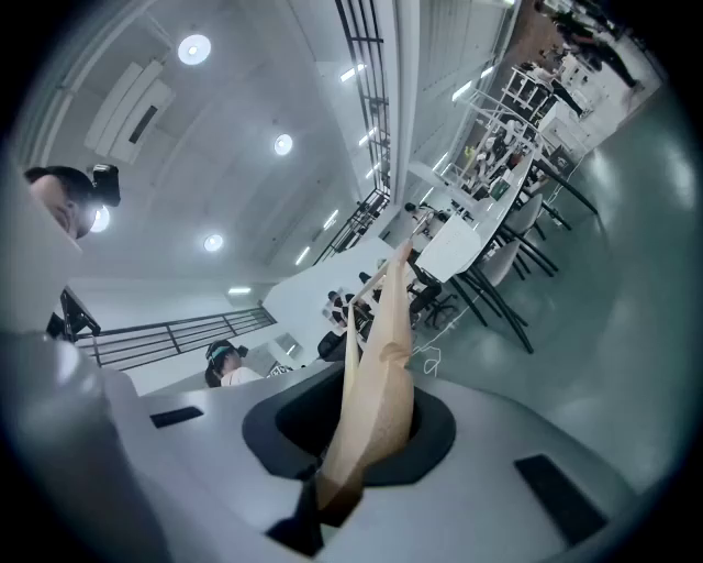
### Which of the spot at pixel (476, 165) or the spot at pixel (438, 135) is the shorter distance from the camera?
the spot at pixel (476, 165)

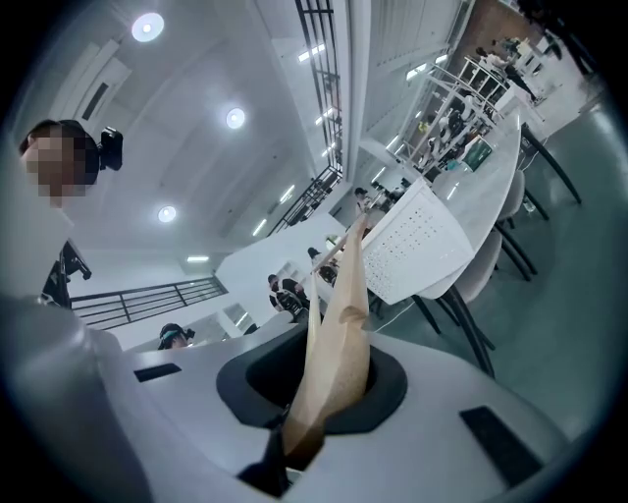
### Which of the spot at pixel (294, 252) or the spot at pixel (285, 180) is the shorter distance from the camera?
the spot at pixel (294, 252)

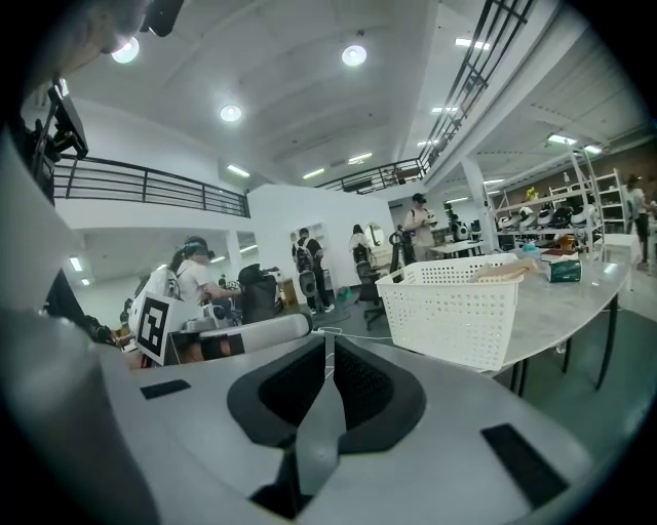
### Which of the spot at pixel (326, 321) or the spot at pixel (380, 338) is the shorter distance from the camera?
the spot at pixel (380, 338)

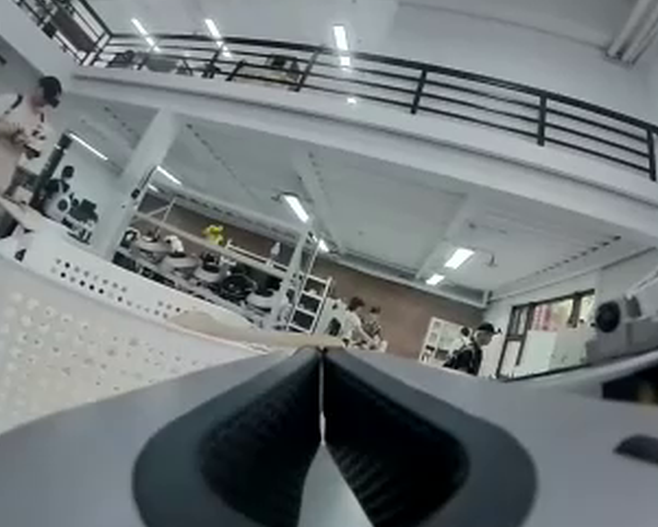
### Which of the spot at pixel (204, 173) or the spot at pixel (200, 90) is the shorter distance from the camera?
the spot at pixel (200, 90)

